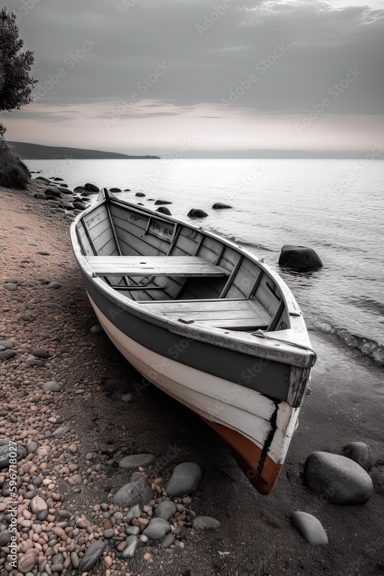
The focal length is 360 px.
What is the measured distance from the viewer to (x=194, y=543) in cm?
313

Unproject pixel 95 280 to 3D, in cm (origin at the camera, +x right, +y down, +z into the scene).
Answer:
(-136, -10, 514)

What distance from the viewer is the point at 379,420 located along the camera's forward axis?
17.1ft

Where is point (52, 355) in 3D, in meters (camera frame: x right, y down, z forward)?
(-2.10, 1.01, 5.47)

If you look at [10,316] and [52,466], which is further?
[10,316]

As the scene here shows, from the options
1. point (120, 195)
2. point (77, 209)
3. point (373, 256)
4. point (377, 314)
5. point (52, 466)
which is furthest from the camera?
point (120, 195)

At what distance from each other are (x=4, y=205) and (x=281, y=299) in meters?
16.1

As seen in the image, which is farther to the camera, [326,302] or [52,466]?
[326,302]

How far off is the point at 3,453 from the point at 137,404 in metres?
1.66

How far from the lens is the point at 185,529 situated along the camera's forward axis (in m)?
3.23

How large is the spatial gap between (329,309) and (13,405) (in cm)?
821

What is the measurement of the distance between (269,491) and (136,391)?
89.3 inches

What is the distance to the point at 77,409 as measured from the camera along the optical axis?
4473 millimetres

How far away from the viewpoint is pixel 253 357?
3025 mm

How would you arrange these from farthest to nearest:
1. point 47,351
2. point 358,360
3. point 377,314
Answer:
point 377,314 → point 358,360 → point 47,351

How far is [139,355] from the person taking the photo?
446cm

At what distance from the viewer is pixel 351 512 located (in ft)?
12.0

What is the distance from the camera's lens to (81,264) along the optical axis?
6035 mm

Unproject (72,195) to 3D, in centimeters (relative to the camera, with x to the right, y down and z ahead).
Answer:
(-1002, -777, 3061)

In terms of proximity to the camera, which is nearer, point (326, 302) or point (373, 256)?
point (326, 302)

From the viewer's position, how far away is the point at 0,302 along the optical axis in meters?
6.66

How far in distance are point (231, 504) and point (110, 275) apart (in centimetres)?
372

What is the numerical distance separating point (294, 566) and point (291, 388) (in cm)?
158
